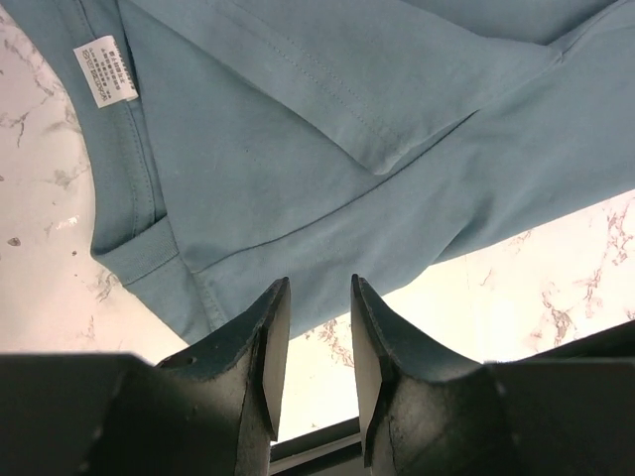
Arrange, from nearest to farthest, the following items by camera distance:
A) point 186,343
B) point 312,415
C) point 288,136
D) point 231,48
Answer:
point 231,48, point 288,136, point 186,343, point 312,415

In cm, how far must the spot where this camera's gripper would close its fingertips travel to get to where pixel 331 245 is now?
8.2

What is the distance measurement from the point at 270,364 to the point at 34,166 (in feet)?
0.553

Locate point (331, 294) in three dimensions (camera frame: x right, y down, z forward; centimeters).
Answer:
(0.5, 3.3, 23.9)

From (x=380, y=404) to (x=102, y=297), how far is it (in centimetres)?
18.8

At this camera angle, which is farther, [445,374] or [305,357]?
[305,357]

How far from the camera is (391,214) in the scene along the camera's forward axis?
23.0 cm

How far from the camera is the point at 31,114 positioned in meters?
0.179

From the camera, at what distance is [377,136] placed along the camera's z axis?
0.210 metres

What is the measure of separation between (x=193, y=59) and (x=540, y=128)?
0.657 ft

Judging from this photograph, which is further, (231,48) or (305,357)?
(305,357)

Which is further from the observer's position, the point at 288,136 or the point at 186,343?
the point at 186,343

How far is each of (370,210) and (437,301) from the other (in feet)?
0.270

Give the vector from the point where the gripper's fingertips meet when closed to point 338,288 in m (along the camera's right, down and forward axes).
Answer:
(0.011, 0.011, 0.089)

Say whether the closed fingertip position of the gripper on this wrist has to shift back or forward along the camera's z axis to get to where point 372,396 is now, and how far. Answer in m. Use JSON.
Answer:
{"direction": "back", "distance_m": 0.057}

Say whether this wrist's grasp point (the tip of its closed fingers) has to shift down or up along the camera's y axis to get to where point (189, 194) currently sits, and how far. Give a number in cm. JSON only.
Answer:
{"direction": "up", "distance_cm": 4.2}

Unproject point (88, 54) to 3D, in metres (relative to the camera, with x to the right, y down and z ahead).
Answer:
(-0.107, -0.085, 0.175)

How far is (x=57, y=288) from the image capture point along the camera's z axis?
20.6 cm

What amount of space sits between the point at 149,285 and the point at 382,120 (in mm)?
155

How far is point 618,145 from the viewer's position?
248mm

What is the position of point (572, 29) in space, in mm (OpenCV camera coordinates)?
(142, -120, 219)

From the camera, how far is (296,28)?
0.622 feet

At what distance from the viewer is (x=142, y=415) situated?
3.8cm

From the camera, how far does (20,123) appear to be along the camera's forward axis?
0.589ft

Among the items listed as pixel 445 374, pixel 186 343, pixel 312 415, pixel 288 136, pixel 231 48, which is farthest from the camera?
pixel 312 415

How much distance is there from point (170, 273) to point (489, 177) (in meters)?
0.196

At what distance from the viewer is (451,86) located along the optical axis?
0.668 feet
